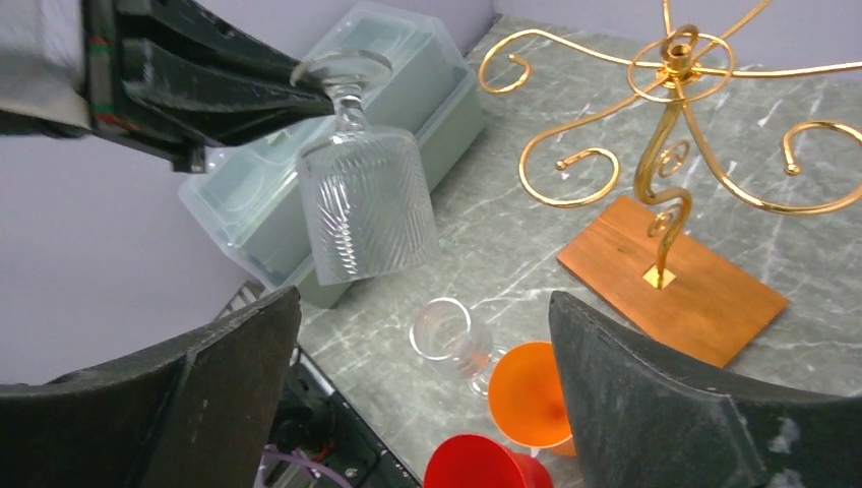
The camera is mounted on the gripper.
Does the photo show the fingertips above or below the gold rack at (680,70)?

Below

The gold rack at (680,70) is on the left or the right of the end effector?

right

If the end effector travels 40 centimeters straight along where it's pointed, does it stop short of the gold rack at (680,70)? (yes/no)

No

